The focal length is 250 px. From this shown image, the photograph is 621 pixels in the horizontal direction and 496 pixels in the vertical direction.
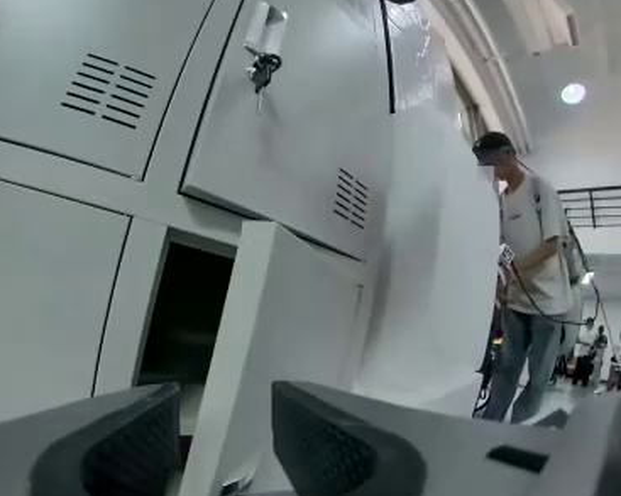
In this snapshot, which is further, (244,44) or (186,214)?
(244,44)

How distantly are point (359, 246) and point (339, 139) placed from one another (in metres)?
0.136

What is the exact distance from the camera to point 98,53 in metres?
0.139

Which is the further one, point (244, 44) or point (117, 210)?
point (244, 44)

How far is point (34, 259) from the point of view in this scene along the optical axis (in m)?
0.111

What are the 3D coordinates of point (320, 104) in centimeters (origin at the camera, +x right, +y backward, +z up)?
(1.9, -29.6, 17.3)

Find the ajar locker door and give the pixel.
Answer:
[288,322]

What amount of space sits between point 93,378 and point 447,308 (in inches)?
17.43

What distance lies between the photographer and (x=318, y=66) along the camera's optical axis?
0.302m

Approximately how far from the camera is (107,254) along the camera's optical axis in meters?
0.149

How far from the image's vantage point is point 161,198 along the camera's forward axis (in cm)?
17.9

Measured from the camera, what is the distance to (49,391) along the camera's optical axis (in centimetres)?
10.9

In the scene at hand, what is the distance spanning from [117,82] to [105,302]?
186mm

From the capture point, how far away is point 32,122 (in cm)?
10.7

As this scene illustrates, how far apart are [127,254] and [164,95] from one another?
0.145 m

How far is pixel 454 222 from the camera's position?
0.406 meters

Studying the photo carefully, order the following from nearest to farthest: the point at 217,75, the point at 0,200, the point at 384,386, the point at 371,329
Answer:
1. the point at 0,200
2. the point at 217,75
3. the point at 384,386
4. the point at 371,329

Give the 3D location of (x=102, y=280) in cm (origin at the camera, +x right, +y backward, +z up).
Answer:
(-15.1, -14.5, -2.3)
